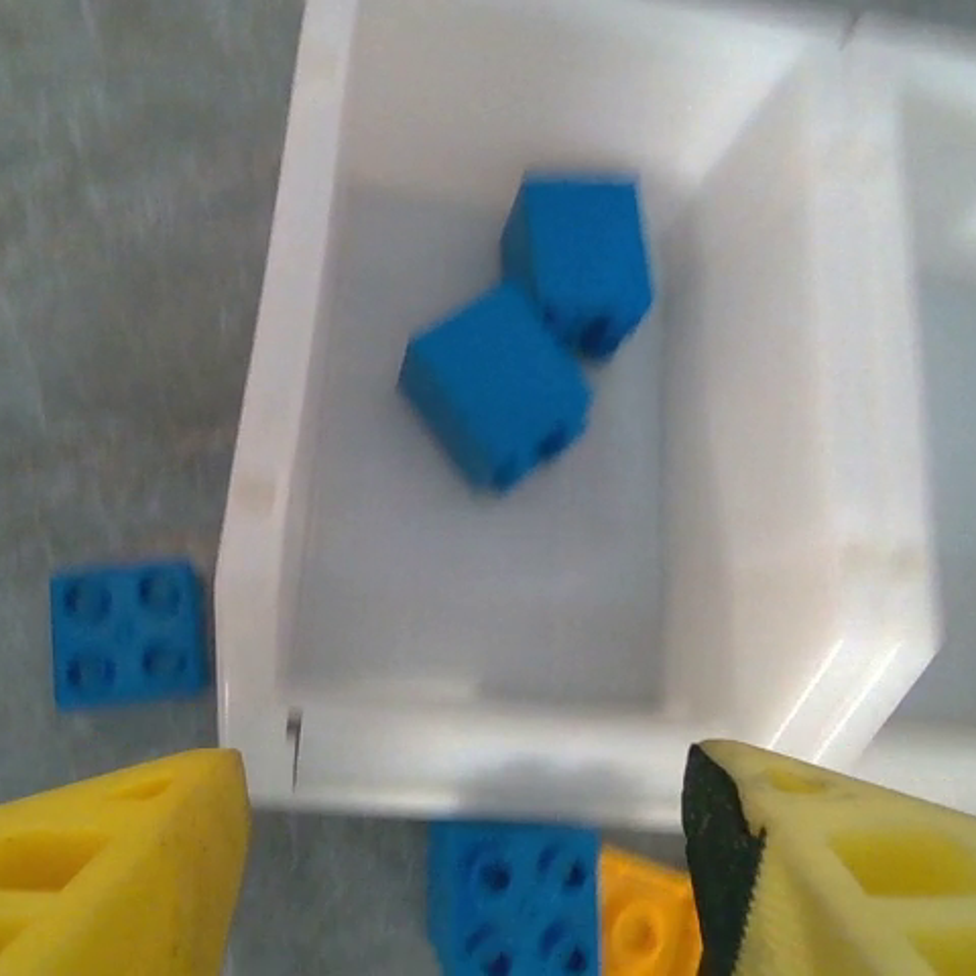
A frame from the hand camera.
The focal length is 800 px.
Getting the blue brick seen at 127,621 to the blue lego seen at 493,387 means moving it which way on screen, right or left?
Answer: right
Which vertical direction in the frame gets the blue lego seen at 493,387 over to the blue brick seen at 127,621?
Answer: down
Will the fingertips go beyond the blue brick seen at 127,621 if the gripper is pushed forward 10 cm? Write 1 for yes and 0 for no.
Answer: 1
